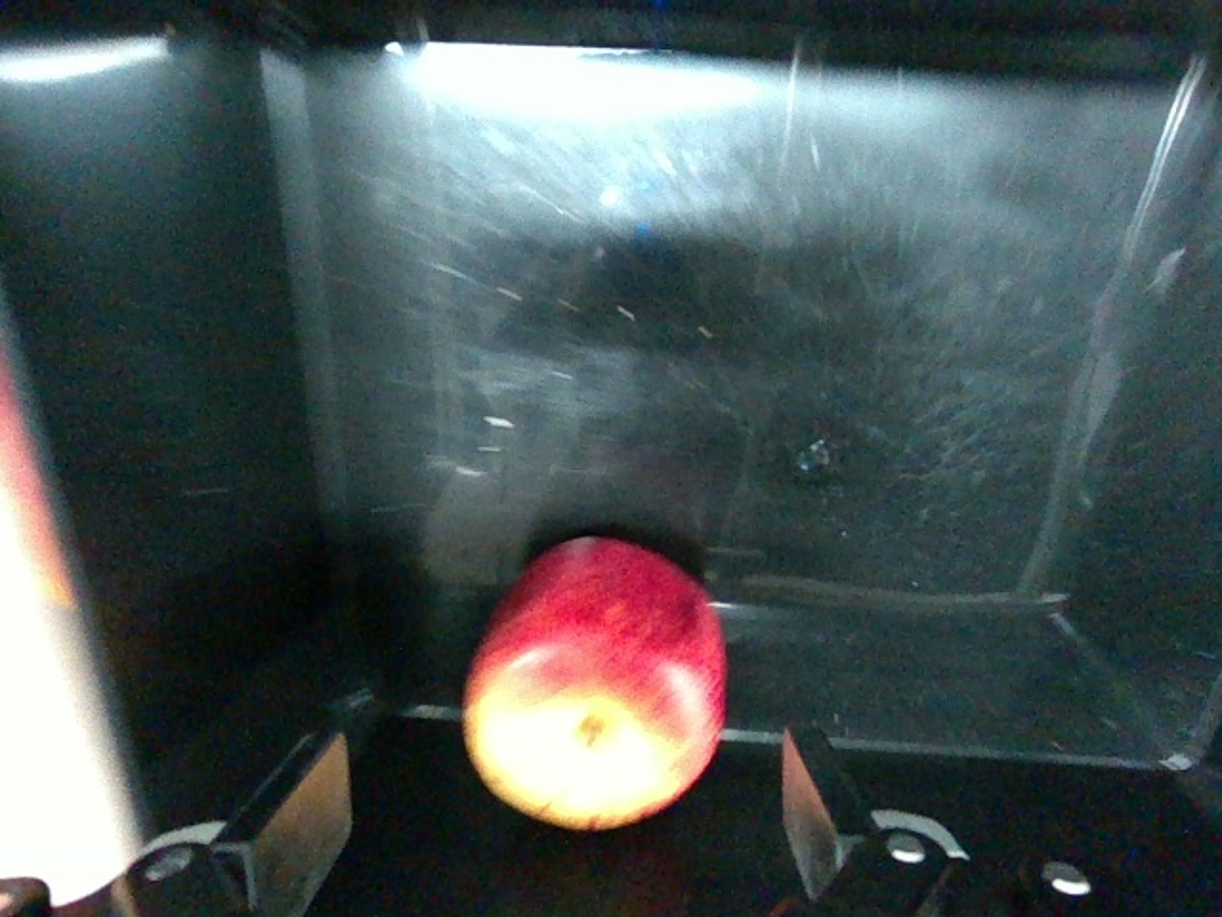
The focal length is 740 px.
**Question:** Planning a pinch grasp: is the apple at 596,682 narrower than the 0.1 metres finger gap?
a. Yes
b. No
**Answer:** a.

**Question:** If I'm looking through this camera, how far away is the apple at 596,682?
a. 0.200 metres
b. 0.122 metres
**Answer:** a.

